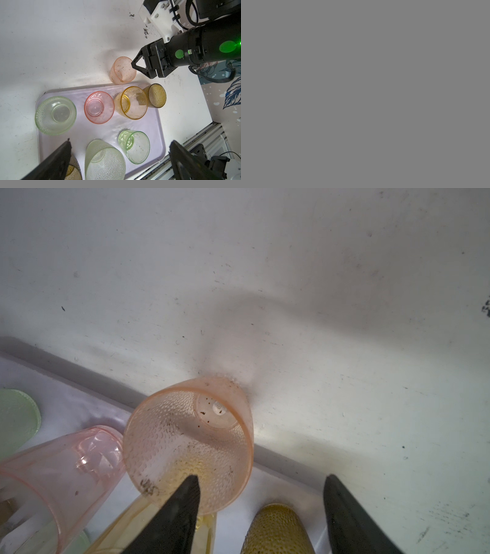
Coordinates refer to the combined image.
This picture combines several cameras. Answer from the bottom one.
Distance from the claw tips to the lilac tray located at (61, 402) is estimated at 20.9 cm.
